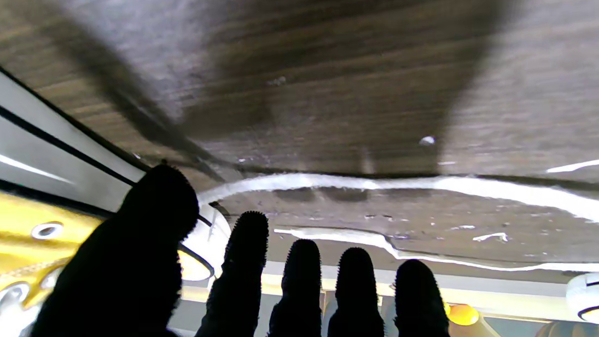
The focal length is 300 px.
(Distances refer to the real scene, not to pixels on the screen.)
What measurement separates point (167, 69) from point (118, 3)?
1.7 centimetres

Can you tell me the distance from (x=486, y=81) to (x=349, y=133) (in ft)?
0.119

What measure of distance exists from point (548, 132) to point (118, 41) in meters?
0.110

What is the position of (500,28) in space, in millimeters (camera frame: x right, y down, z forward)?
(35, -25, 56)

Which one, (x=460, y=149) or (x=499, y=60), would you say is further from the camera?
(x=460, y=149)

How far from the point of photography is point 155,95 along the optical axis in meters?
0.084

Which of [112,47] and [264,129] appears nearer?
[112,47]

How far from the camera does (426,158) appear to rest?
0.103 metres

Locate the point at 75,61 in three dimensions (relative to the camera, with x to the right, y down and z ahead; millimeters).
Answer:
(-56, -27, 74)

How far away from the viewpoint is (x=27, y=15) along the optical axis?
0.204 ft

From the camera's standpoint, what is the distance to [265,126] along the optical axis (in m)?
0.094

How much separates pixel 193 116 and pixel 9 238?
6.5 cm

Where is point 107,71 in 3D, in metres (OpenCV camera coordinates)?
(-0.049, -0.025, 0.076)

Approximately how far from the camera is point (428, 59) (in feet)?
0.211

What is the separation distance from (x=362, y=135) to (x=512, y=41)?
42 millimetres

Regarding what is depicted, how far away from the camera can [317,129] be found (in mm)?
92

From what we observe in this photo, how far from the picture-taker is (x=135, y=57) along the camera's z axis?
71mm

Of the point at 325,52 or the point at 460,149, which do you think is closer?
the point at 325,52

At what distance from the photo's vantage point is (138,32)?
64 millimetres

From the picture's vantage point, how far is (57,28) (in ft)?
0.212

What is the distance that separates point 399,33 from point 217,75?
4.1 cm
